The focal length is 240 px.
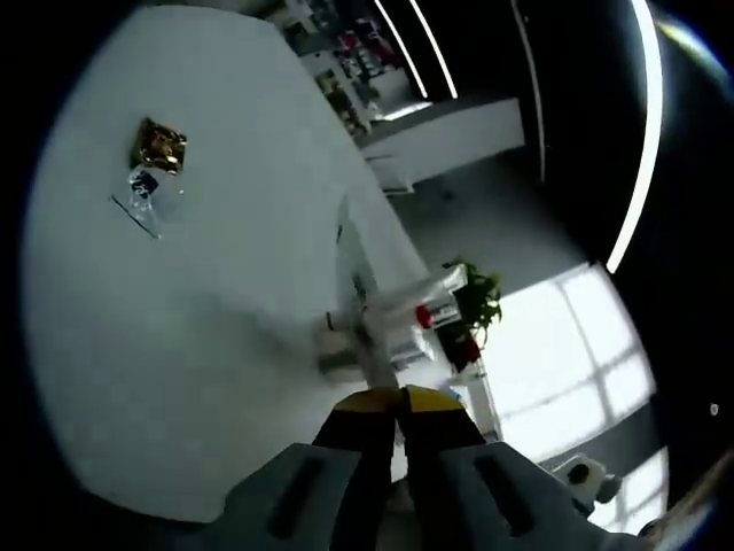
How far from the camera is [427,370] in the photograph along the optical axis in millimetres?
731

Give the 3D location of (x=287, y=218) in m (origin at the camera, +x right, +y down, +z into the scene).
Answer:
(-0.145, -0.089, 0.308)

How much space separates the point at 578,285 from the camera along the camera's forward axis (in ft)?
6.714

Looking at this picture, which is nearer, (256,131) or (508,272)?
(256,131)

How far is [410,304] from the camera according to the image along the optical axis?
25.1cm

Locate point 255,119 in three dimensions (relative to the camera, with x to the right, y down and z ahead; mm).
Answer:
(-220, -263, 280)

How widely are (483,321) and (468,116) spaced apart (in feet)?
7.617

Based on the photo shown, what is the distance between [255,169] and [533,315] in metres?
2.522

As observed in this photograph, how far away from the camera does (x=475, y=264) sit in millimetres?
2629

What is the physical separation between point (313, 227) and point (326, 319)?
176 millimetres

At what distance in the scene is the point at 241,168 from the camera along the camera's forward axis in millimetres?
234

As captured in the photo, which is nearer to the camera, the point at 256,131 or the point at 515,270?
the point at 256,131

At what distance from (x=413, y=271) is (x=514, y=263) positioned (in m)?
1.802

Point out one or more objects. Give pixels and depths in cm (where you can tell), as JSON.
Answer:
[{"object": "potted plant", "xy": [479, 308], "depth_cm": 100.9}, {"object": "pump bottle", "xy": [406, 325]}, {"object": "small gold packet", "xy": [158, 142]}, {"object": "sachet", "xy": [354, 301]}, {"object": "tube", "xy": [427, 285], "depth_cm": 23.0}, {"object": "clear wrapper", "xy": [147, 189]}]

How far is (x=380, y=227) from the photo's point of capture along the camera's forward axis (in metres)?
0.824

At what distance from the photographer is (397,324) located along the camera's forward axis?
0.255 meters

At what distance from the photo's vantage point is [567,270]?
216.6 centimetres

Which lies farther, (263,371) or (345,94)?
(345,94)
